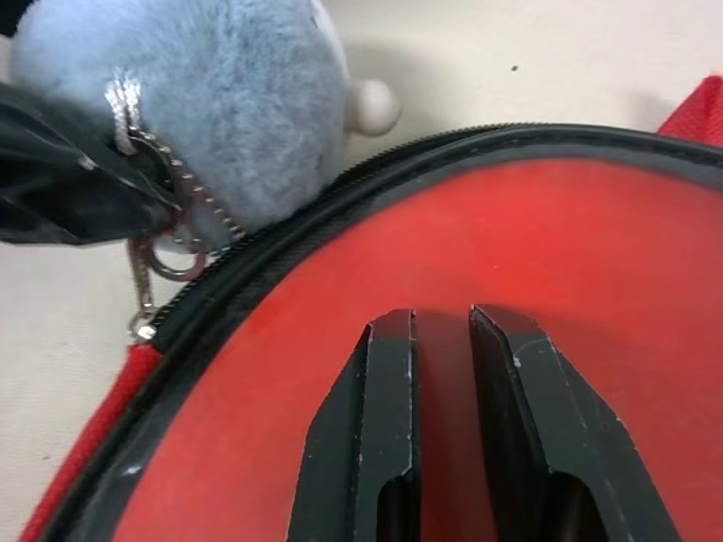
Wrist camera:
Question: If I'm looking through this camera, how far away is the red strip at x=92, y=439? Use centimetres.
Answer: I'd estimate 10.5 cm.

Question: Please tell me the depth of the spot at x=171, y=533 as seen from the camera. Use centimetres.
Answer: That's 9.6 cm.

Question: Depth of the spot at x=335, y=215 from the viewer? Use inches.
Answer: About 4.7 in.

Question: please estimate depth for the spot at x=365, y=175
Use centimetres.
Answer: 12.6 cm.

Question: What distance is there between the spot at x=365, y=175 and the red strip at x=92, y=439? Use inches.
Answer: They're about 3.2 in apart.

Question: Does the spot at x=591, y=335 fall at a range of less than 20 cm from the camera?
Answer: yes

